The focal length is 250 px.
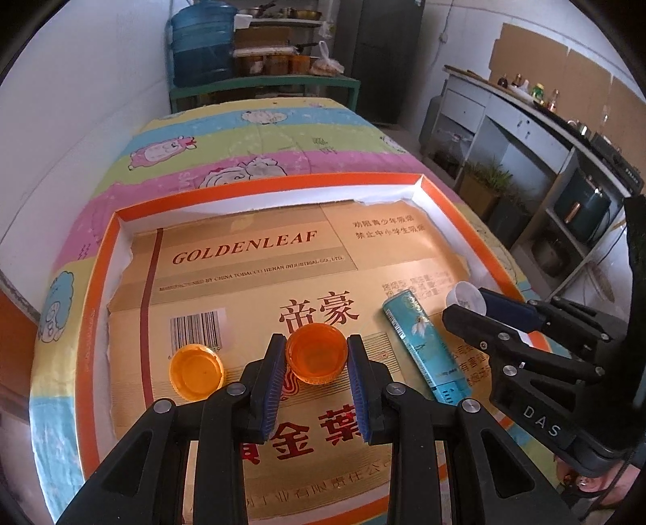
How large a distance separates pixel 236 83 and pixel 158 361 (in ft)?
3.40

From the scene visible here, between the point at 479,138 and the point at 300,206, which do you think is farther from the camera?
the point at 479,138

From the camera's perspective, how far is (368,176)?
219mm

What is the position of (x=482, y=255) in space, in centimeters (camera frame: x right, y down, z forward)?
(14.1, -1.8, 18.0)

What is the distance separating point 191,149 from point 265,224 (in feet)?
0.72

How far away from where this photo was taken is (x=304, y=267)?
6.84 inches

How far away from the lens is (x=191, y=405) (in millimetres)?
71

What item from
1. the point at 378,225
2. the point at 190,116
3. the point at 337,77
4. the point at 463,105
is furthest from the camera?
the point at 463,105

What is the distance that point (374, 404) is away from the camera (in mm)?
74

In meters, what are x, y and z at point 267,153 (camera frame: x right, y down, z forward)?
(-0.066, -0.159, 0.289)

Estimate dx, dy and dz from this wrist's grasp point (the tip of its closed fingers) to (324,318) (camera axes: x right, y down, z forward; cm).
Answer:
(0.4, -1.0, 2.0)

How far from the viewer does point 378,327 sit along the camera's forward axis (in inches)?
5.96

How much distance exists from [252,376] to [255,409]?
0.060 ft

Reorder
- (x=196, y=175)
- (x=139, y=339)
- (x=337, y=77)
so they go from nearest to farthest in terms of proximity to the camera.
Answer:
(x=139, y=339), (x=196, y=175), (x=337, y=77)

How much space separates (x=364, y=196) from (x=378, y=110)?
2.19 meters

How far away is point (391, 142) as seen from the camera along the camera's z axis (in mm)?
371

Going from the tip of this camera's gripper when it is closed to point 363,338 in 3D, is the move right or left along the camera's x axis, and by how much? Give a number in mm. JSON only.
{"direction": "right", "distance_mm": 28}

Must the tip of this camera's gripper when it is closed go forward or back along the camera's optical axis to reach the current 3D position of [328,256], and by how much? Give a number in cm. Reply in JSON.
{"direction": "forward", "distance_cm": 5.3}

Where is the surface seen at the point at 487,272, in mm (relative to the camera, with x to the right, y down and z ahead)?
(144, -4, 177)

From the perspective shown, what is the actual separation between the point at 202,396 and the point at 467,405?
0.12 m

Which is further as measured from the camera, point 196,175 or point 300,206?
point 196,175

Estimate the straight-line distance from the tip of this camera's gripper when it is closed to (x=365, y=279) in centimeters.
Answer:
6.3

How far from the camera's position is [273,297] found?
0.15 m

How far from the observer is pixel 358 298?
16.2 centimetres

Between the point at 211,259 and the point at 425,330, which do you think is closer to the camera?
the point at 425,330

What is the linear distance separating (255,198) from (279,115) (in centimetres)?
32.2

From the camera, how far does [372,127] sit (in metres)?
0.41
